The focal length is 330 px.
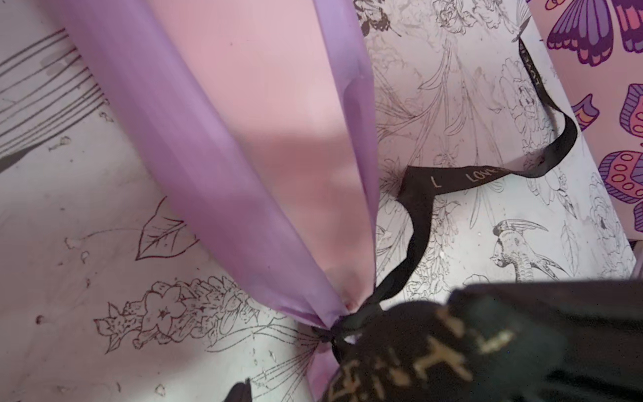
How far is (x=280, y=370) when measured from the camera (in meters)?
0.171

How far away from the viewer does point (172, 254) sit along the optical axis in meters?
0.154

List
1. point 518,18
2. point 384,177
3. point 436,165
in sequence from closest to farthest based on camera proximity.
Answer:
point 384,177 → point 436,165 → point 518,18

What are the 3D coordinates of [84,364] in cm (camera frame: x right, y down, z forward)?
(-9.6, 6.2, 12.5)

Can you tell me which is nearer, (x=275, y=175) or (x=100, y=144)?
(x=275, y=175)

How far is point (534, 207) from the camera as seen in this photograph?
1.257 ft

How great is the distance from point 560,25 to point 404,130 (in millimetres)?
446

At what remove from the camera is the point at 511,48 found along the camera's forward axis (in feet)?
1.478

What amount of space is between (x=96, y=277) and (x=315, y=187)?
0.100 m

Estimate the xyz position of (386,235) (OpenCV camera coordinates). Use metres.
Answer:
(0.045, 0.023, 0.242)

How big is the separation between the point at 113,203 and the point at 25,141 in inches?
1.61

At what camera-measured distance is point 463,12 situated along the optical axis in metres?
0.397

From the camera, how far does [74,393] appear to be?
0.396ft

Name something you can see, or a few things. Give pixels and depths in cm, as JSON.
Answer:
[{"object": "knot", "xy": [338, 330], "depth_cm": 15.4}, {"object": "ribbon", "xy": [402, 376], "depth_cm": 5.9}]

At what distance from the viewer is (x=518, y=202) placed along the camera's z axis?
366 mm

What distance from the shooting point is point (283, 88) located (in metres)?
0.117

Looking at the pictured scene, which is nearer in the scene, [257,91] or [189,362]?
[257,91]

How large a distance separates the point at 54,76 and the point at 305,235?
0.132 m
